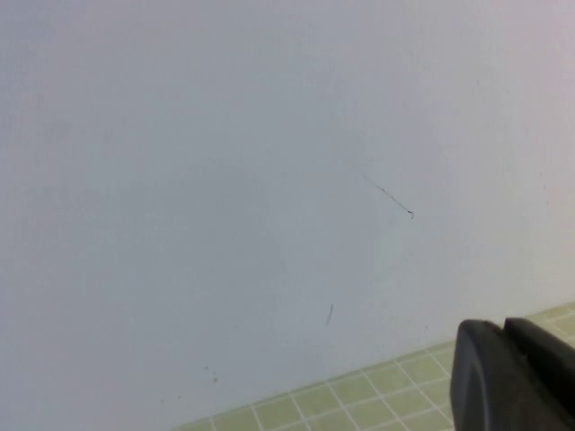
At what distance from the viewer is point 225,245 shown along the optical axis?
573mm

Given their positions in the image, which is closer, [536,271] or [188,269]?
[188,269]

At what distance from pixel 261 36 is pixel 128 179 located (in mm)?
185

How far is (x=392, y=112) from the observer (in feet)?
1.969

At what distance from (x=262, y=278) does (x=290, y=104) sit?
0.194 metres

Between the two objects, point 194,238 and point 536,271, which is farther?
point 536,271

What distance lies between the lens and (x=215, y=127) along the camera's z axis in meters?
0.527

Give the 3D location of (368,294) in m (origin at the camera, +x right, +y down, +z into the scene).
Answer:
(0.105, 0.089, 0.673)

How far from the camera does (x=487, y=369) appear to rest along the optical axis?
0.089 meters

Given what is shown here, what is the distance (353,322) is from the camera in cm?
68.0

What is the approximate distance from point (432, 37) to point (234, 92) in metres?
0.231

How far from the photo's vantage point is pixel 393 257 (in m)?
0.670

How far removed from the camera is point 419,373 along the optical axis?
70.7cm

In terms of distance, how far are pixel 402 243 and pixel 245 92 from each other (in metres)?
0.277

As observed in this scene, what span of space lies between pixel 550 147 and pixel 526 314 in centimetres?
25.5

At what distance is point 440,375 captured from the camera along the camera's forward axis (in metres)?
0.699

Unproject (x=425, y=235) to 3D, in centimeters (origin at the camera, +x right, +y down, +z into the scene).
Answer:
(17.6, 1.6, 67.8)

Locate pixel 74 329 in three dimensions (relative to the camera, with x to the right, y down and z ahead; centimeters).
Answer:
(-20.6, 10.5, 53.8)

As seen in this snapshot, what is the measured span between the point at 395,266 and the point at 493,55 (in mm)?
271

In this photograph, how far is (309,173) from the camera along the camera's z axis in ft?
1.916

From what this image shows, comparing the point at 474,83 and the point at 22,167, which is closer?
the point at 22,167
